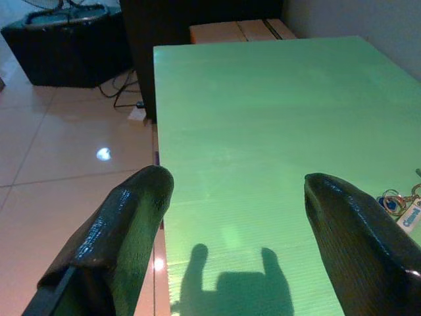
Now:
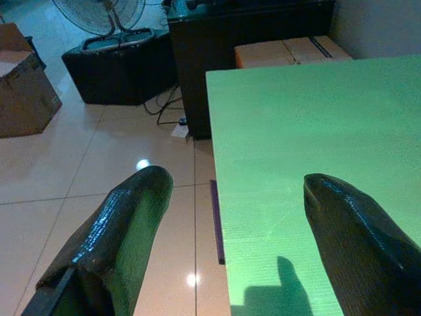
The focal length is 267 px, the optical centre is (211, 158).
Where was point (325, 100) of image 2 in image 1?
[270, 75]
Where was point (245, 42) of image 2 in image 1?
[200, 22]
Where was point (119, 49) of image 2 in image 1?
[68, 26]
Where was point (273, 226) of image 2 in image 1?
[211, 190]
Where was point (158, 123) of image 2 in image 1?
[114, 106]
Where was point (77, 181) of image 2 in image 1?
[26, 167]
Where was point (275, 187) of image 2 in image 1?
[216, 154]
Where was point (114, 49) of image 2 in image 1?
[62, 25]
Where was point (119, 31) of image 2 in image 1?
[68, 5]
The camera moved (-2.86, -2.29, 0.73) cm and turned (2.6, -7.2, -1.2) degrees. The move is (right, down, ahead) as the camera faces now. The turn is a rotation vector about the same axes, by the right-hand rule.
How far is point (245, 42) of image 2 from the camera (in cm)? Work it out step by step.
Same point in image 1: (200, 22)
Lens distortion: small
Without the rotation = (200, 22) rotated by (-2.6, 7.2, 1.2) degrees = (236, 37)
Parallax in x = 236 - 245 = -9 px, too small to triangulate
Depth ~ 87.8 cm
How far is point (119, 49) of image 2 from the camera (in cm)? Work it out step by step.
Same point in image 1: (68, 26)
Lens distortion: small
Without the rotation = (68, 26) rotated by (-2.6, 7.2, 1.2) degrees = (113, 45)
Parallax in x = 113 - 119 = -6 px, too small to triangulate
Depth ~ 121.3 cm
